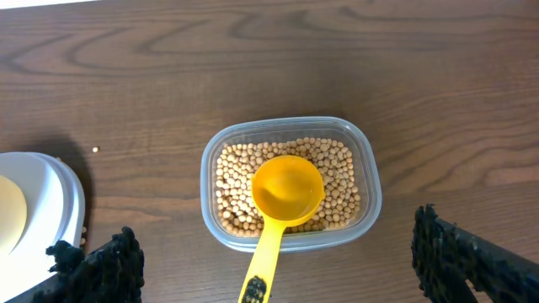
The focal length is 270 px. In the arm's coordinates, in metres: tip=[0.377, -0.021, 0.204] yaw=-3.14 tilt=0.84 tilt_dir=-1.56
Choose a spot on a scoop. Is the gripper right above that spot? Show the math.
Scoop: at (288, 189)
Going straight down, the gripper lands at: (268, 260)
Gap right in the picture ~ 0.018 m
Gap up in the picture ~ 0.062 m
Picture right, in the arm's axes = (cos(yaw), sin(yaw)) = (cos(-3.14), sin(-3.14)) = (-1.000, -0.002)
Picture up, in the arm's axes = (-sin(yaw), cos(yaw)) = (0.002, -1.000)
Move = gap right * picture right + gap up * picture up = 0.018 * (-1.000, -0.002) + 0.062 * (0.002, -1.000) = (-0.018, -0.062) m
New position = tip + move = (0.377, -0.021) + (-0.018, -0.062) = (0.359, -0.083) m
Length of the move = sqrt((-0.018)**2 + (-0.062)**2) = 0.065 m
Lined up (within 0.02 m)? 0.065 >= 0.02, so no
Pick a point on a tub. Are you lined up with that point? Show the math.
Tub: at (370, 180)
Going straight down, the gripper lands at: (268, 260)
Gap right in the picture ~ 0.093 m
Gap up in the picture ~ 0.069 m
Picture right, in the arm's axes = (cos(yaw), sin(yaw)) = (cos(-3.14), sin(-3.14)) = (-1.000, -0.002)
Picture up, in the arm's axes = (-sin(yaw), cos(yaw)) = (0.002, -1.000)
Move = gap right * picture right + gap up * picture up = 0.093 * (-1.000, -0.002) + 0.069 * (0.002, -1.000) = (-0.093, -0.069) m
New position = tip + move = (0.377, -0.021) + (-0.093, -0.069) = (0.284, -0.090) m
Length of the move = sqrt((-0.093)**2 + (-0.069)**2) = 0.116 m
Lined up (within 0.02 m)? 0.116 >= 0.02, so no
